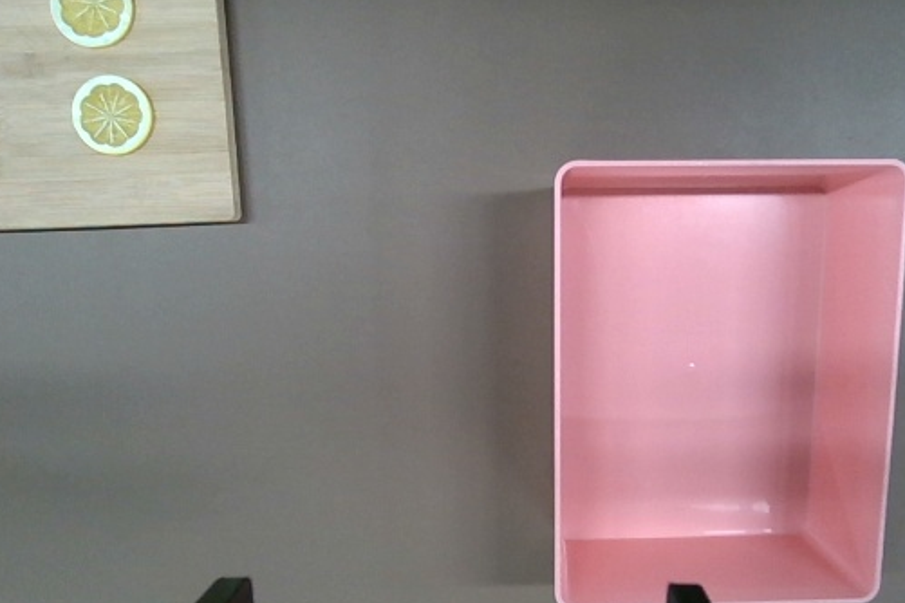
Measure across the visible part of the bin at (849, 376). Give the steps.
Real size: about 25.6 cm
Edges: (555, 386), (895, 386)
Size in pixels = 895 - 555 = 340 px
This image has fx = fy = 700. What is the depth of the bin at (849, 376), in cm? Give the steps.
Distance from the camera = focal length * real size / size in pixels = 700 * 25.6 / 340 = 52.7 cm
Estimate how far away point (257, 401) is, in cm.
58.3
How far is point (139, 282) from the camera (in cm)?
56.5
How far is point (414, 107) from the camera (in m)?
0.551
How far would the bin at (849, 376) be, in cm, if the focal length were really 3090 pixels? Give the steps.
Distance from the camera = focal length * real size / size in pixels = 3090 * 25.6 / 340 = 232.7 cm
